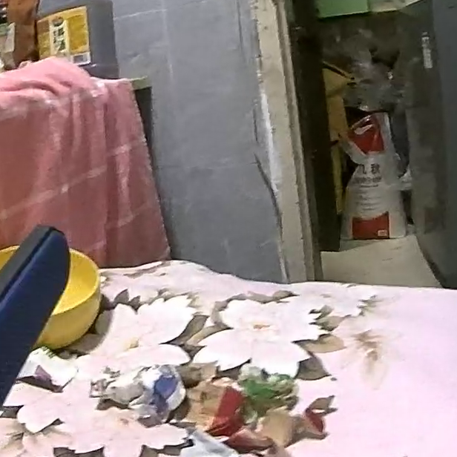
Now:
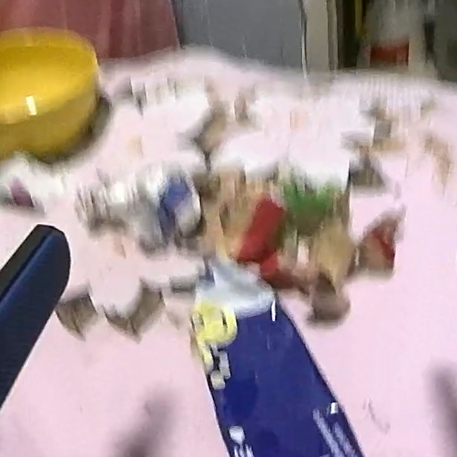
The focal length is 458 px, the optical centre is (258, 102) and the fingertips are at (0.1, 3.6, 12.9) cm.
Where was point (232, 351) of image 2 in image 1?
out of view
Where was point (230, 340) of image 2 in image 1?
out of view
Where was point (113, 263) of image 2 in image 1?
[119, 430]
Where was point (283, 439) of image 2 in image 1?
out of view
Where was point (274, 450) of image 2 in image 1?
out of view
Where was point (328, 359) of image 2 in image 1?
out of view
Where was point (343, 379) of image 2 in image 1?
out of view
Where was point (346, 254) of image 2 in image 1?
[289, 425]
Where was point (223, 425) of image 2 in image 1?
out of view
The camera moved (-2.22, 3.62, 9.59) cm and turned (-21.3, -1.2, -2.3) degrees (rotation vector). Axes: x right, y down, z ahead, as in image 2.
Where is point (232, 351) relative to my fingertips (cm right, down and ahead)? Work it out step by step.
Same point in image 1: out of view, so can't triangulate
Depth by eye: about 17.1 cm
Right of the camera: about -1.1 cm
Down from the camera: about 10.4 cm
From the fingertips = (right, down, depth) - fingertips = (-1.1, 10.4, 17.1) - (0.1, 3.6, 12.9) = (-1.2, 6.8, 4.2) cm
Between the fingers? no
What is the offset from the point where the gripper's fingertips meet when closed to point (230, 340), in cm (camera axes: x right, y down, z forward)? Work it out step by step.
Same point in image 1: out of view, so can't triangulate
Depth by eye: about 17.6 cm
Right of the camera: about -1.2 cm
Down from the camera: about 10.2 cm
From the fingertips = (right, down, depth) - fingertips = (-1.2, 10.2, 17.6) - (0.1, 3.6, 12.9) = (-1.3, 6.6, 4.7) cm
Between the fingers? no
